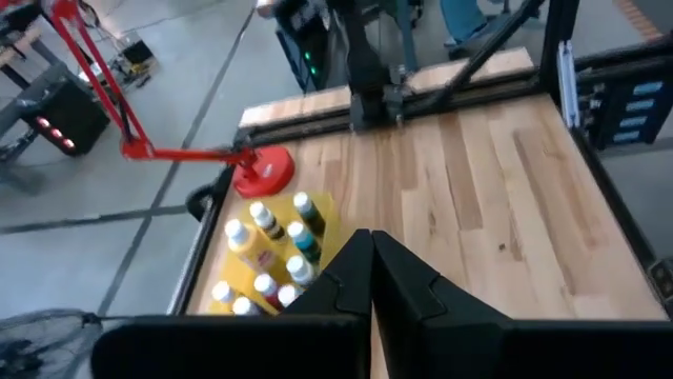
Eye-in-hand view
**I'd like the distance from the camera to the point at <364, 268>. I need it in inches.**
Approximately 3.0 in

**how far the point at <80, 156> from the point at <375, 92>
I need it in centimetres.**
Approximately 320.2 cm

